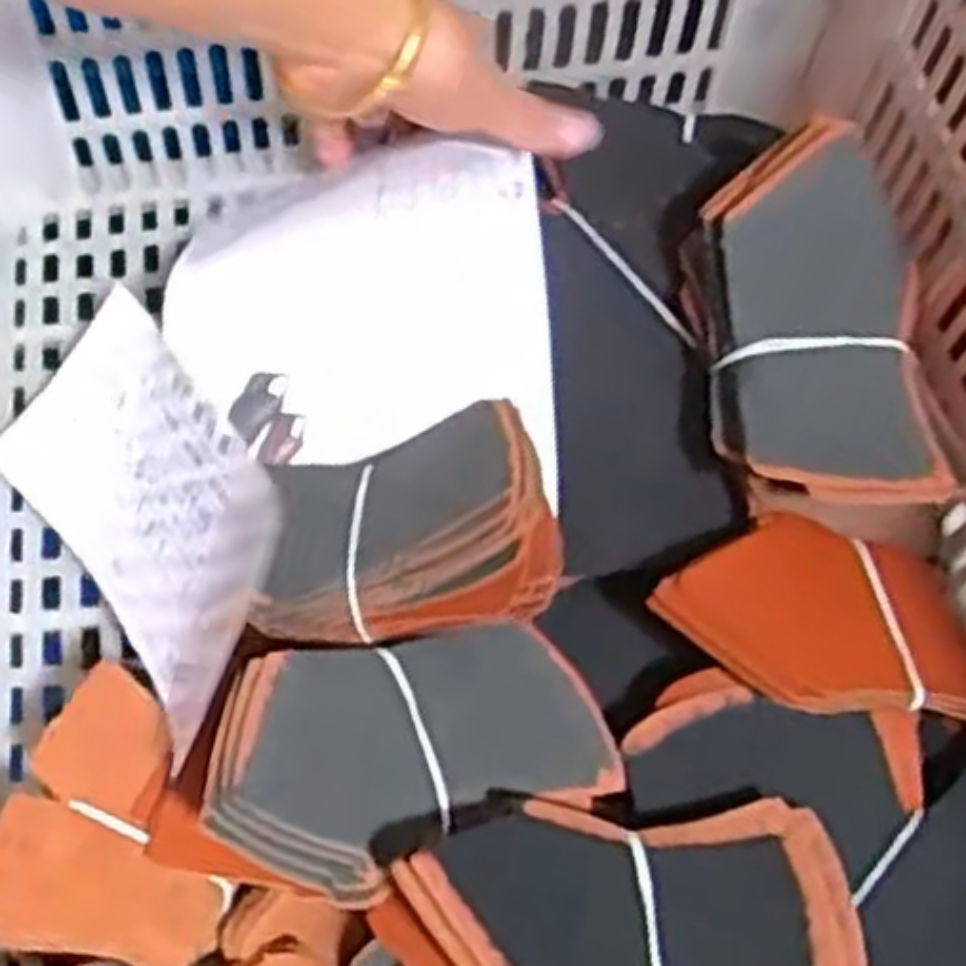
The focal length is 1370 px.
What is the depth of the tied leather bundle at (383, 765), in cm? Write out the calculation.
Edge pixels: (203, 832), (566, 661)
Actual size ≈ 13.6 cm
Size in the image = √((566 - 203)² + (832 - 661)²) = 401 px
Distance = focal length × actual size / size in the image = 1370 × 13.6 / 401 = 46.5 cm
